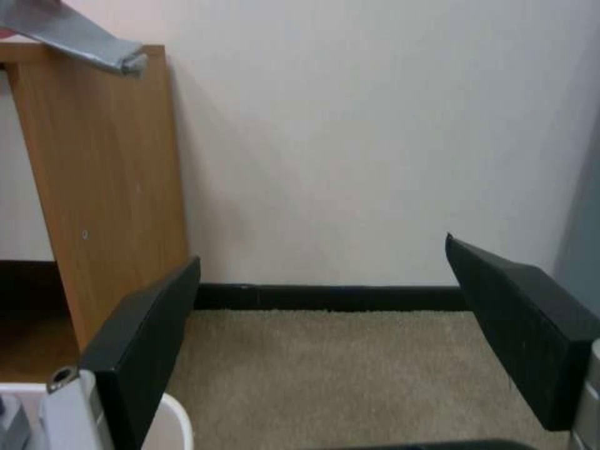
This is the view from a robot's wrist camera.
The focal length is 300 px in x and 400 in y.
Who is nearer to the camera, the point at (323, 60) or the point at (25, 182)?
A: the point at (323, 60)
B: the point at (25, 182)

B

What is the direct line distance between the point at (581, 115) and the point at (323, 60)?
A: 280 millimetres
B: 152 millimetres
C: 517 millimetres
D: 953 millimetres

C

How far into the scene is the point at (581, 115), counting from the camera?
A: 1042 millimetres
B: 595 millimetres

B

